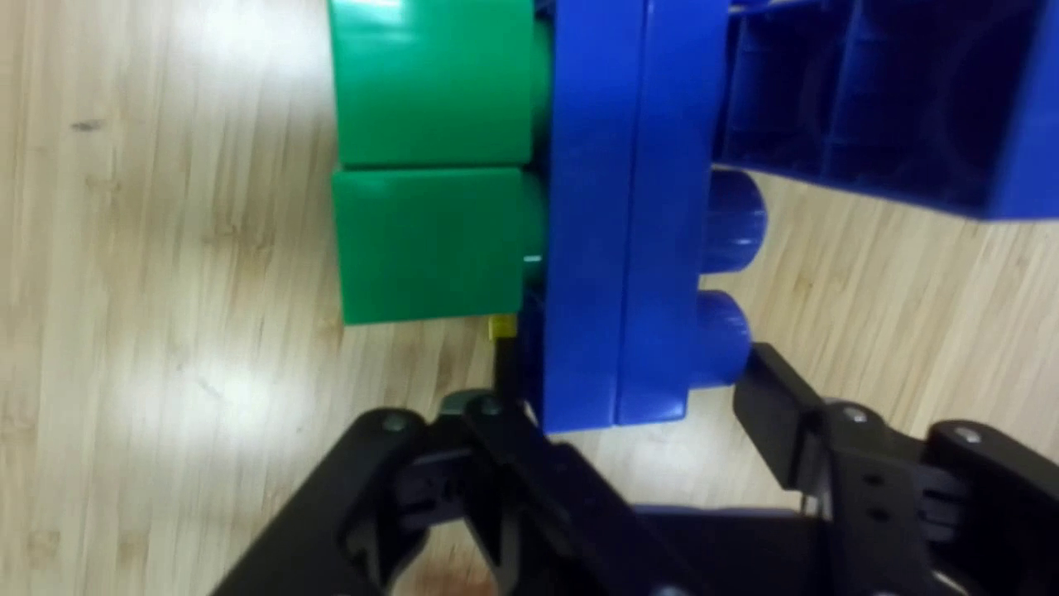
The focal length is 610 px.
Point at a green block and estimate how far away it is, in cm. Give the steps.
Pixel: (432, 226)
Edge pixels: (435, 169), (438, 316)
Apparent size = √((438 − 435)² + (316 − 169)²) = 147 px
Physical size ≈ 3.0 cm
Distance = focal length × physical size / apparent size = 610 × 3.0 / 147 = 12.4 cm
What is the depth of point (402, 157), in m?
0.115
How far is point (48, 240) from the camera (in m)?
0.158
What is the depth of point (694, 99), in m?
0.125
